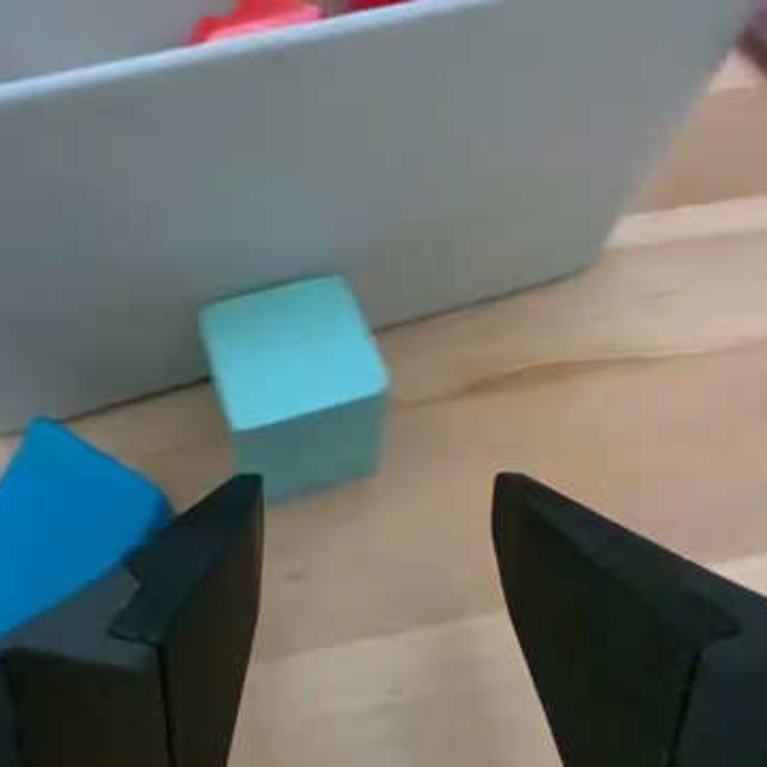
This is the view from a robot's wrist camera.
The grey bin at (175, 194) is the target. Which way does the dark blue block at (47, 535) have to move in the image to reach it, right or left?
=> right
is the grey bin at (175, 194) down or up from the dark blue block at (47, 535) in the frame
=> up
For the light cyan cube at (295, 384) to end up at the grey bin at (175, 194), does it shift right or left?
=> left
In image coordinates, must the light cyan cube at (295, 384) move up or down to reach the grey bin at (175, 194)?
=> up
